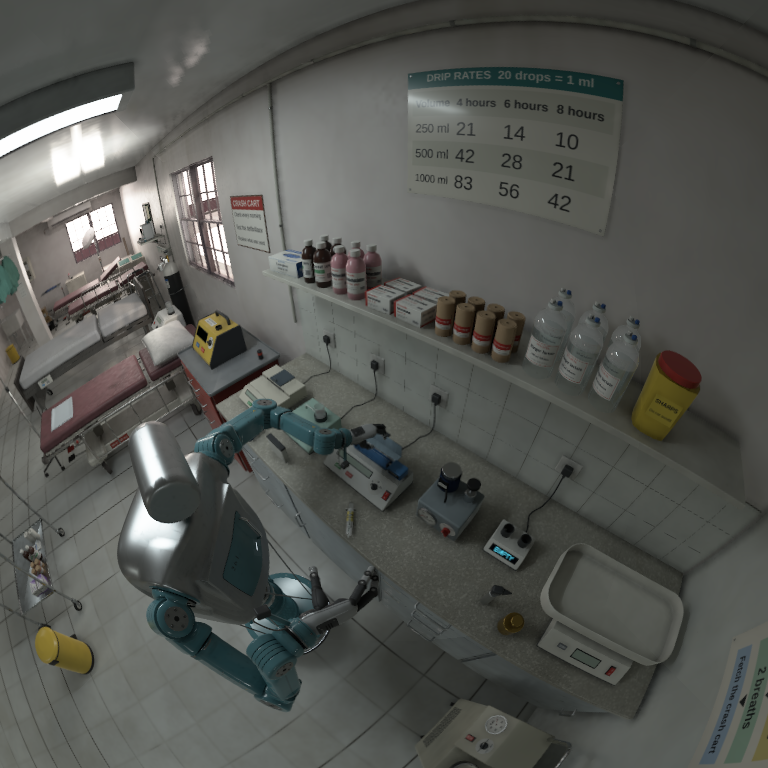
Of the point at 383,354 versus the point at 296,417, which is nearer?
the point at 296,417

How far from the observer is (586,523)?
1.007m

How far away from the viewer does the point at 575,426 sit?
2.970ft

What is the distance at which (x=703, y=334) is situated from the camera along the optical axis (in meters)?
0.511

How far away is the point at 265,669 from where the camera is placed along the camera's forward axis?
14.16 inches

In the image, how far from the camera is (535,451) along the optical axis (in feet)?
3.507

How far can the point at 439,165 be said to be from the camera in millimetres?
786

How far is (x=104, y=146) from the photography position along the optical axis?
138.2cm

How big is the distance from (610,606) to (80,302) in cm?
694.2

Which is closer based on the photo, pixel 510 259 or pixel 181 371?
pixel 510 259

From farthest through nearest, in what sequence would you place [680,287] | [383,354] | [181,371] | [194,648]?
[181,371]
[383,354]
[680,287]
[194,648]

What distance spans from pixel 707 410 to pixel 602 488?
47.1 cm

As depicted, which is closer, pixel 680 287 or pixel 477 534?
pixel 680 287

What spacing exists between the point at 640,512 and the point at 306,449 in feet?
4.288

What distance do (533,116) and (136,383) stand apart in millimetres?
2836

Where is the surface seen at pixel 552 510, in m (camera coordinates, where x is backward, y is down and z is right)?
(-1.071, 0.482, 0.642)

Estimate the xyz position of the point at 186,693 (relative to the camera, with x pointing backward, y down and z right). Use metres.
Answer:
(-1.001, 1.746, -1.114)

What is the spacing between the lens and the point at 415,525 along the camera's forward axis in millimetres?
1065

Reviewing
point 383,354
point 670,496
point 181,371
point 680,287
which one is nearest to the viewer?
point 680,287

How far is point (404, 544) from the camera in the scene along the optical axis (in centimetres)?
101.0

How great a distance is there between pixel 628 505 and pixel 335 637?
5.177ft

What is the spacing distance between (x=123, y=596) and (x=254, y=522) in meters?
1.759

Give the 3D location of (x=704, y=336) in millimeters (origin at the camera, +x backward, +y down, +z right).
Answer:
(-511, -114, 768)
